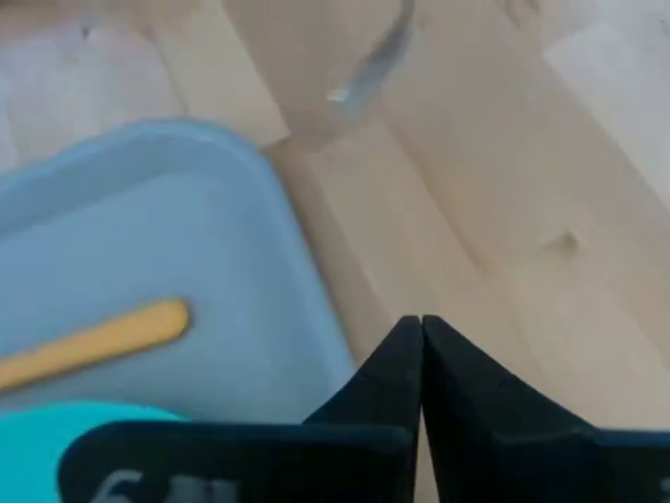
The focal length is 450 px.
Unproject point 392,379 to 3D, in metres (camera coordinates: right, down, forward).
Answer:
(0.009, 0.020, 0.071)

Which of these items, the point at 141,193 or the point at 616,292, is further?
the point at 141,193

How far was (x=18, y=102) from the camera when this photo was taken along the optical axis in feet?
0.925

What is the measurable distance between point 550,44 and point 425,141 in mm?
93

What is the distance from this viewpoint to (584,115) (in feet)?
0.727

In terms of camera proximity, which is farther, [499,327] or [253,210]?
[253,210]

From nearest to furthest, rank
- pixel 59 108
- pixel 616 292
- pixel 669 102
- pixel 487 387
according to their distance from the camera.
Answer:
pixel 487 387, pixel 616 292, pixel 669 102, pixel 59 108

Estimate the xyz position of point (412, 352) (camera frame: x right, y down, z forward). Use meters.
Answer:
(0.014, 0.018, 0.081)

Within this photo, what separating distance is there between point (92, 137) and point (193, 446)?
0.251m

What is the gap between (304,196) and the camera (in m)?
0.230

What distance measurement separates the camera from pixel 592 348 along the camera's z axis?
7.25 inches

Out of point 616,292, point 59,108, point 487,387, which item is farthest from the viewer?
point 59,108

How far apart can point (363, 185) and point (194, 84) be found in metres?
0.120

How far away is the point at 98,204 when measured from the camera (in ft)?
0.810

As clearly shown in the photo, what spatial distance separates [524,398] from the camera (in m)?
0.063

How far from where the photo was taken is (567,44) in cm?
23.7

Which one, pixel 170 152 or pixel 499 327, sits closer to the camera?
pixel 499 327

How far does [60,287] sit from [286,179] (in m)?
0.123

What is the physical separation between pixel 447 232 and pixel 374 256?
1.43 inches

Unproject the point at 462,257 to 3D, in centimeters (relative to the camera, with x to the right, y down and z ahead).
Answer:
(6.0, 0.3, 20.7)

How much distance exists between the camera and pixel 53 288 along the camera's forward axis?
234 mm

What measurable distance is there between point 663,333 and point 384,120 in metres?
0.165

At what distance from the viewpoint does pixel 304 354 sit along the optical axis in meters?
0.201
